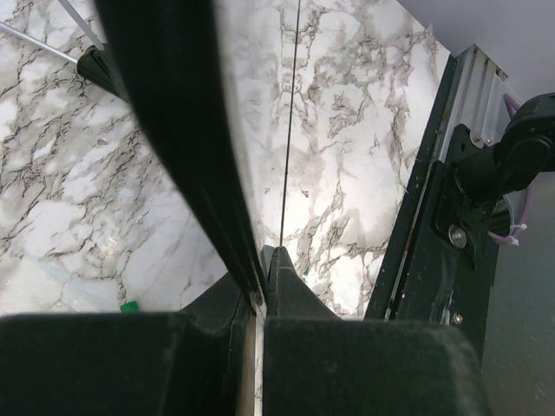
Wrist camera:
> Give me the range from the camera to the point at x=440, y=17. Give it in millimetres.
592 mm
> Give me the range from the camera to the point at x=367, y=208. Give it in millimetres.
368 mm
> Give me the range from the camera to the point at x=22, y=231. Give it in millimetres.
223 mm
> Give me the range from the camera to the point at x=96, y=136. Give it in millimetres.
264 mm
